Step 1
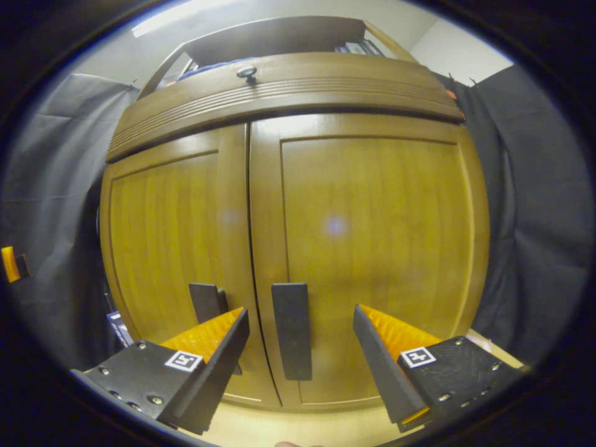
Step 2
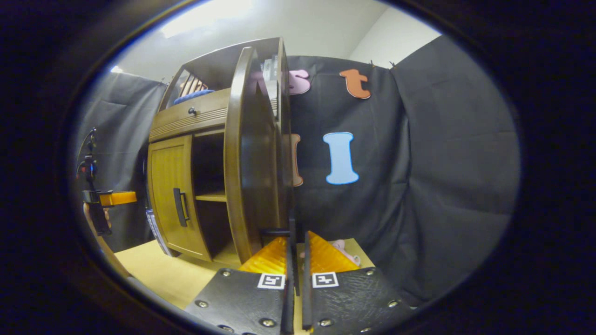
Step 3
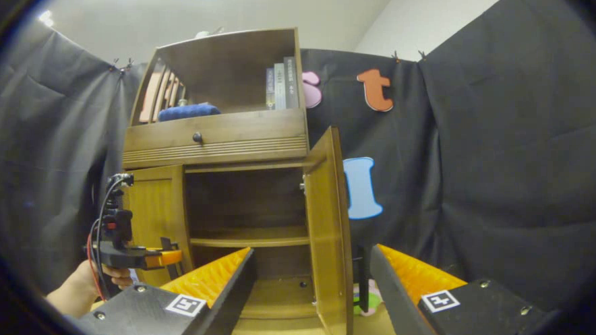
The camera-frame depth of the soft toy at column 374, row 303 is 56.4 centimeters.
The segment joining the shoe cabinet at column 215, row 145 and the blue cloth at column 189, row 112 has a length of 17.3 centimeters.
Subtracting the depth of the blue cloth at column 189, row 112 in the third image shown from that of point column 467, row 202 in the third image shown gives 18.6 centimeters.
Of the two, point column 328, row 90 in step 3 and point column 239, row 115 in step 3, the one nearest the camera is point column 239, row 115 in step 3.
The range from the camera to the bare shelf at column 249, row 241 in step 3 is 55.9 centimeters.
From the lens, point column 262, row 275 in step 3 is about 82.1 centimeters away.
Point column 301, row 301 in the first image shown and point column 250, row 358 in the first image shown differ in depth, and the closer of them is point column 301, row 301 in the first image shown.
